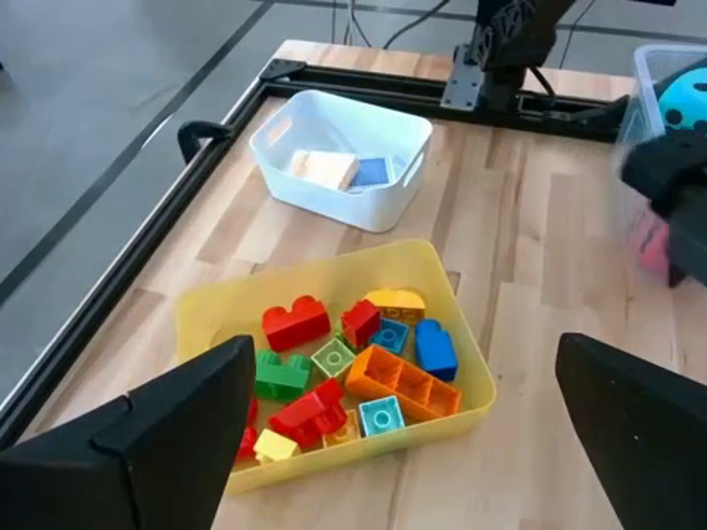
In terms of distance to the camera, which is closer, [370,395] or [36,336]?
[370,395]

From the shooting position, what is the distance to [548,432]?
420mm

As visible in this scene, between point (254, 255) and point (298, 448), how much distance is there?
24.9 centimetres

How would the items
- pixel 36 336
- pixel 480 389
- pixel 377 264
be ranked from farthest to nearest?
1. pixel 36 336
2. pixel 377 264
3. pixel 480 389

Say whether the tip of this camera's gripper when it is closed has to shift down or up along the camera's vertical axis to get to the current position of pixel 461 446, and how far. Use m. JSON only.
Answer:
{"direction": "down", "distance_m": 0.141}

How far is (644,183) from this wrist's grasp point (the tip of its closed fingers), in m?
0.280

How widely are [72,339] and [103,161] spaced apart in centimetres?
194.5

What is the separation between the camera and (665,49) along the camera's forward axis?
52.6 centimetres

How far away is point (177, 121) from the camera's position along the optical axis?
91.31 inches

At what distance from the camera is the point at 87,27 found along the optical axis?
9.903 feet

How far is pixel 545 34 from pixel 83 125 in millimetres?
2402

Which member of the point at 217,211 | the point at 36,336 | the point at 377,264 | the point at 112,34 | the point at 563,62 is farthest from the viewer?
the point at 112,34

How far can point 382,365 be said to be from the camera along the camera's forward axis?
0.417 meters

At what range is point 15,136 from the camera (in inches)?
91.88

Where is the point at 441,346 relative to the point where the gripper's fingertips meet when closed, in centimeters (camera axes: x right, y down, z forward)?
(6.9, 5.6, 33.3)

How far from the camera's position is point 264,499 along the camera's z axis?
1.315 ft

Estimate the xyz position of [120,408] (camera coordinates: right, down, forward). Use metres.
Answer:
(-0.034, 0.021, 0.070)

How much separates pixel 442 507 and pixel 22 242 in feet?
6.746

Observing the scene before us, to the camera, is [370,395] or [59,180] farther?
[59,180]

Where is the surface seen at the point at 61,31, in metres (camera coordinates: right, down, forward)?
(-1.813, -1.450, 2.992)

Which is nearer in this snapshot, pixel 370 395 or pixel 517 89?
pixel 370 395

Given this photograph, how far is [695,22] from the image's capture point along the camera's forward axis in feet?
8.811

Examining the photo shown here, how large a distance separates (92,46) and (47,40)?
1.073ft

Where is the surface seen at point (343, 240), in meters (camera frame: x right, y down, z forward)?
(-0.011, -0.029, 0.579)

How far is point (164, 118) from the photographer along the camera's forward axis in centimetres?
234.4

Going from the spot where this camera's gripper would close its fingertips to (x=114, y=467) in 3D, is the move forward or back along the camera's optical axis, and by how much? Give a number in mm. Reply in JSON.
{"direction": "back", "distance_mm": 52}

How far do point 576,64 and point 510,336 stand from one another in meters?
2.533
